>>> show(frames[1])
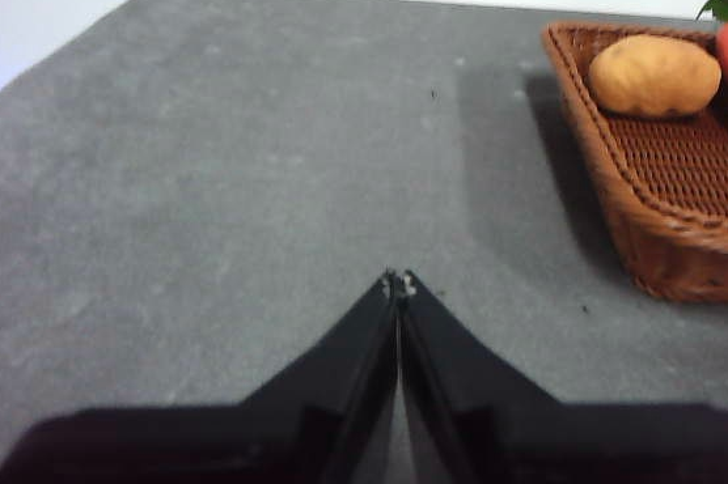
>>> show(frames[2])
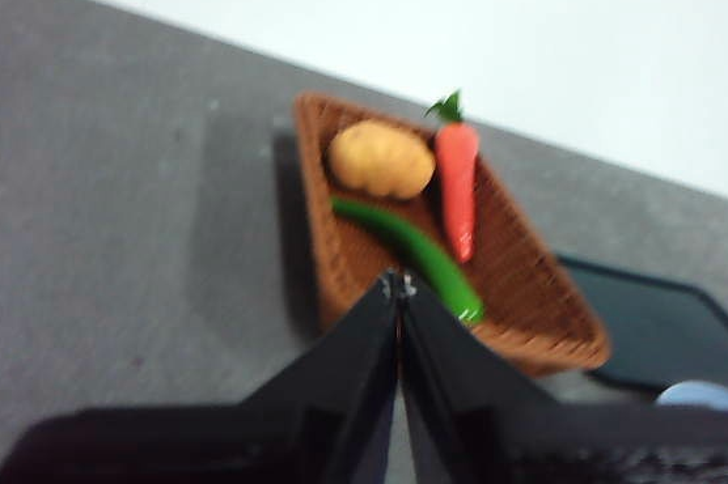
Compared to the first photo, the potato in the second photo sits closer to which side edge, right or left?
Left

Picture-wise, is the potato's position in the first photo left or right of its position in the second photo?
Right

